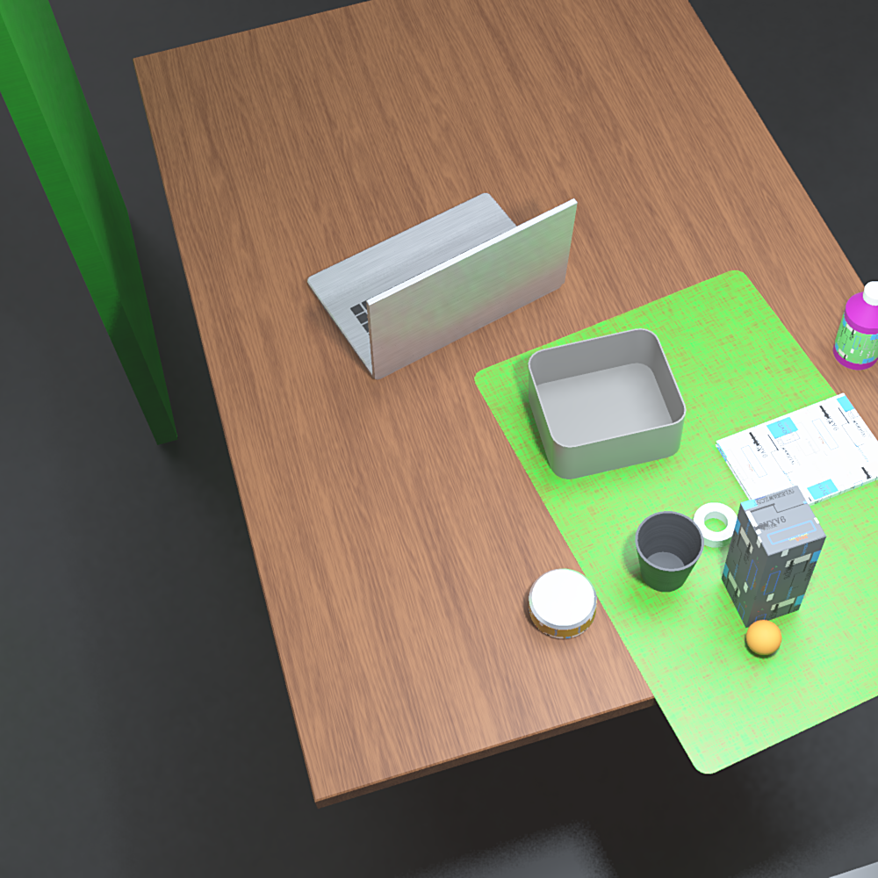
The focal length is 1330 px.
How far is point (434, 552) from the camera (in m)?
1.754
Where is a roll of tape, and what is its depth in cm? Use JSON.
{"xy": [720, 514], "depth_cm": 174.4}
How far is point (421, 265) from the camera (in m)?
2.008
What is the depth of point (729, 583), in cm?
167.9
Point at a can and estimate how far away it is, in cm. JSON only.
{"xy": [563, 603], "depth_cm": 166.4}
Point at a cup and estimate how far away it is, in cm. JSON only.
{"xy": [668, 549], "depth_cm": 172.3}
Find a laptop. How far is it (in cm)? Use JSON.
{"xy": [446, 287], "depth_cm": 179.7}
